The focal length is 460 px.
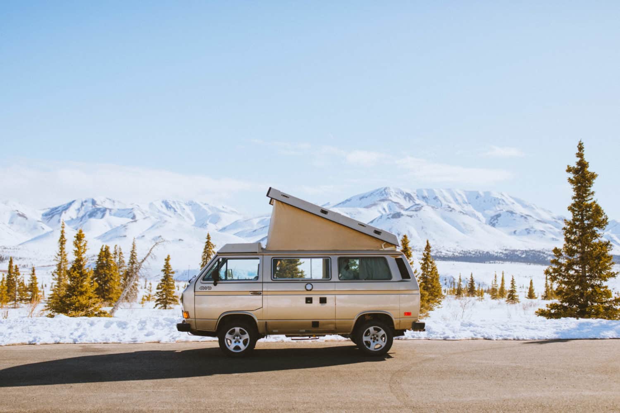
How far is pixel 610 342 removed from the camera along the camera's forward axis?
41.5 feet

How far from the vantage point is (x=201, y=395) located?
7445mm

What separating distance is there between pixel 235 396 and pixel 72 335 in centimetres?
779

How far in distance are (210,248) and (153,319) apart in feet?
124

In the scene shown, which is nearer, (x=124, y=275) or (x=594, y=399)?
(x=594, y=399)

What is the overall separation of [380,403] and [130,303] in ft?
153

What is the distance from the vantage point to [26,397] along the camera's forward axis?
729 centimetres

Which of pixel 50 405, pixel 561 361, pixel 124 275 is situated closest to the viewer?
pixel 50 405

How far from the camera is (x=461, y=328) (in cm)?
1409

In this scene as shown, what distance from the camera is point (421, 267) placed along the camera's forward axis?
4191 cm

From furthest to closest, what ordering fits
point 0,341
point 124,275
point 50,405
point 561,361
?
point 124,275 > point 0,341 > point 561,361 > point 50,405

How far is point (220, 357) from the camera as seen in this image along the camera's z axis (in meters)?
10.5

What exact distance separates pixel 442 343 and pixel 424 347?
3.04 feet

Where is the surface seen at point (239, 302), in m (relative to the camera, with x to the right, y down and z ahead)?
(-1.57, 2.15, 10.15)

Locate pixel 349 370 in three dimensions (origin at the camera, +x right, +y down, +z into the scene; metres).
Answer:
(0.79, 3.29, 9.13)

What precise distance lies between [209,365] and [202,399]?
255cm

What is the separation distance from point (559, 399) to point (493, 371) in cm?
188

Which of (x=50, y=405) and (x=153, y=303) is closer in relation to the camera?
(x=50, y=405)

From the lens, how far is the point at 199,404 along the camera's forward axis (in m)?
6.95

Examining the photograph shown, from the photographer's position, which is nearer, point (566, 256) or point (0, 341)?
point (0, 341)

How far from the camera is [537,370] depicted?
9242 mm

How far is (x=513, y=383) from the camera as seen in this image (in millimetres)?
8172

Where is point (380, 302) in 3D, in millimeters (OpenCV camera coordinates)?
(1595, 2153, 10273)
